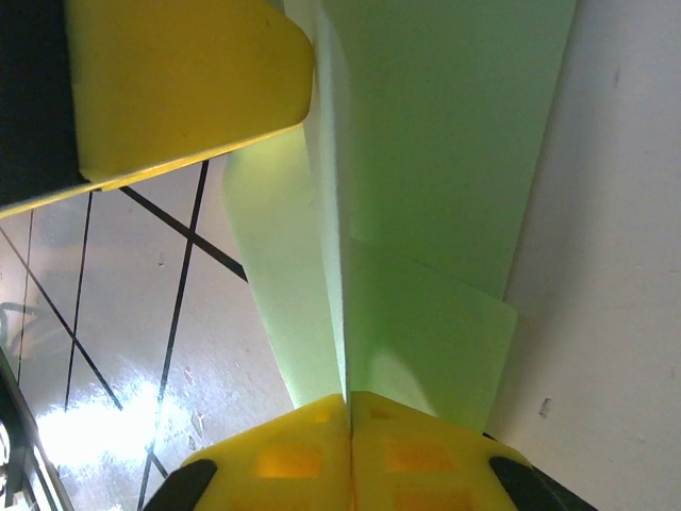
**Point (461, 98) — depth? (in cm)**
Around 8.5 centimetres.

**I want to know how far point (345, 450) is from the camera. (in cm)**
Around 6.6 centimetres.

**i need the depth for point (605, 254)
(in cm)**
Around 7.0 centimetres.

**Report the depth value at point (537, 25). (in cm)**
Around 7.5 centimetres.

